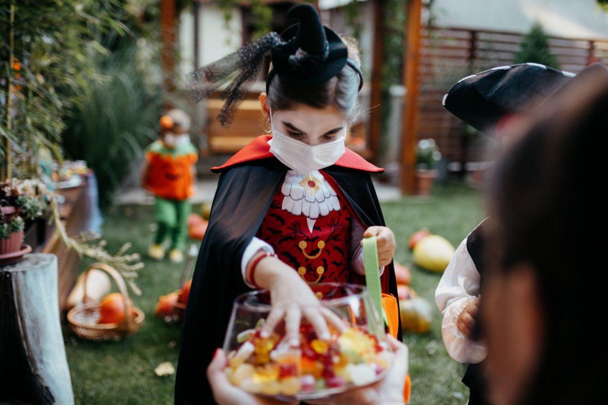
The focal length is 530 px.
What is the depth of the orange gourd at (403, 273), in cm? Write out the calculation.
Edges: (397, 262), (400, 284)
Actual size ≈ 18.5 cm
Apparent size = √((400 − 397)² + (284 − 262)²) = 22 px
Distance = focal length × actual size ÷ apparent size = 530 × 18.5 ÷ 22 = 445.7 cm
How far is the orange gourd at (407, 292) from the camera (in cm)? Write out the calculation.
Edges: (397, 294), (417, 294)
Actual size ≈ 14.5 cm
Apparent size = 417 − 397 = 20 px
Distance = focal length × actual size ÷ apparent size = 530 × 14.5 ÷ 20 = 384.2 cm
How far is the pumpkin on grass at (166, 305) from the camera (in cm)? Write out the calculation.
Edges: (172, 292), (162, 317)
Actual size ≈ 19.6 cm
Apparent size = √((172 − 162)² + (317 − 292)²) = 27 px
Distance = focal length × actual size ÷ apparent size = 530 × 19.6 ÷ 27 = 384.7 cm
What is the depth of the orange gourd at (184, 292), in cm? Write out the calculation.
Edges: (190, 279), (184, 304)
Actual size ≈ 17.5 cm
Apparent size = √((190 − 184)² + (304 − 279)²) = 26 px
Distance = focal length × actual size ÷ apparent size = 530 × 17.5 ÷ 26 = 356.7 cm
